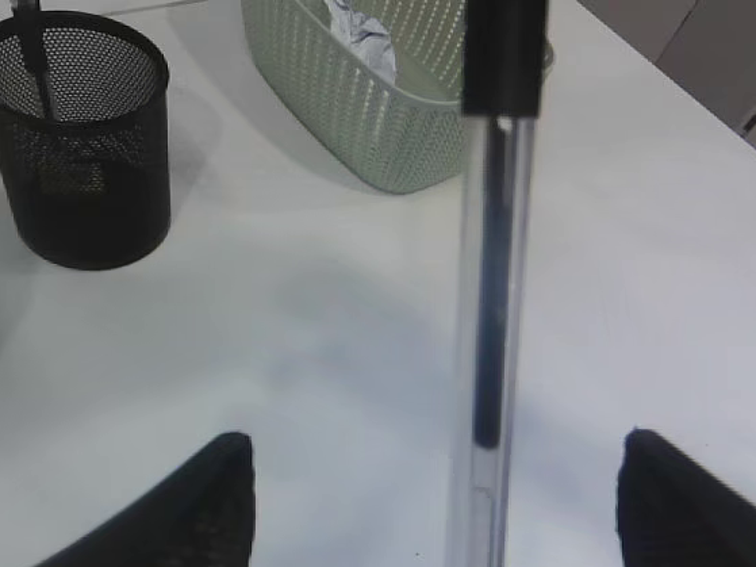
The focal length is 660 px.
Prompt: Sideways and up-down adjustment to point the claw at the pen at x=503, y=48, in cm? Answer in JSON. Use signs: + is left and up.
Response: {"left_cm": -0.7, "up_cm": 7.3}

